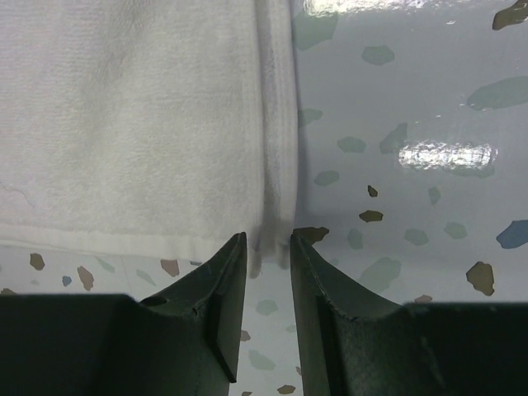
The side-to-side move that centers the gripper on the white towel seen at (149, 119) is six centimetres left.
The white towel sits sixteen centimetres from the camera.
